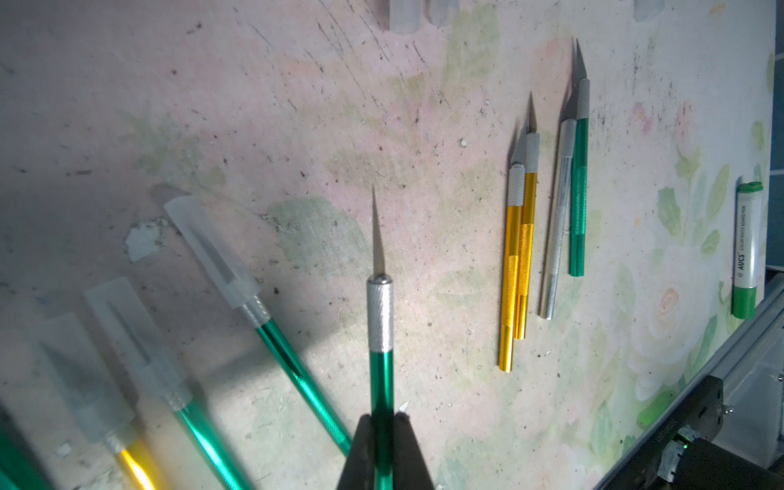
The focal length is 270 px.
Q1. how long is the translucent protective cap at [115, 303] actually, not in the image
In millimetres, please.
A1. 41 mm

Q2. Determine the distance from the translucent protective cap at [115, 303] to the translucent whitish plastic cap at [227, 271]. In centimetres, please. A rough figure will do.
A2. 3 cm

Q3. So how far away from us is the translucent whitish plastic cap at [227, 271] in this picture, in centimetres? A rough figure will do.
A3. 10 cm

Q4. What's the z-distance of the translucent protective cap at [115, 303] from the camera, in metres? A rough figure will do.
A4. 0.09 m

